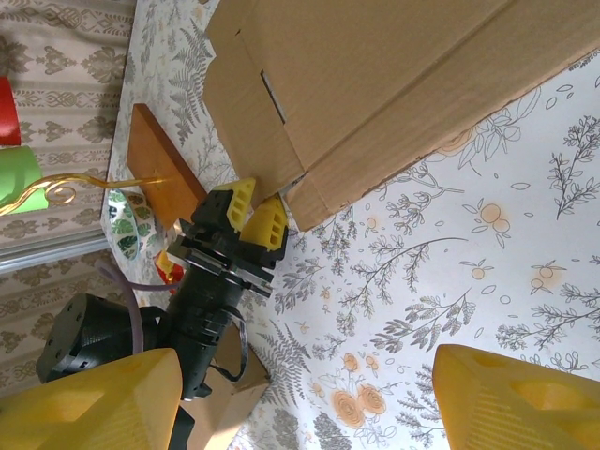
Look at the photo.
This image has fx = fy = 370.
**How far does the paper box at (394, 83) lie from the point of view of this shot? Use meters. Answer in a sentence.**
The paper box at (394, 83) is at a depth of 0.257 metres.

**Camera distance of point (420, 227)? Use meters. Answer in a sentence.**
In this image, the depth of point (420, 227) is roughly 0.269 metres.

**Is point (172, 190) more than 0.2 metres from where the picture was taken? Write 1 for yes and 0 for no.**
1

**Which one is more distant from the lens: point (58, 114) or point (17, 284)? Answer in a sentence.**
Between point (17, 284) and point (58, 114), the one that lies farther from the camera is point (17, 284).

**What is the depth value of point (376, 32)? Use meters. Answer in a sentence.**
The depth of point (376, 32) is 0.258 metres.

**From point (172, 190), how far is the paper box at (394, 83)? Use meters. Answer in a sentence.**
As the crow flies, point (172, 190) to the paper box at (394, 83) is 0.362 metres.

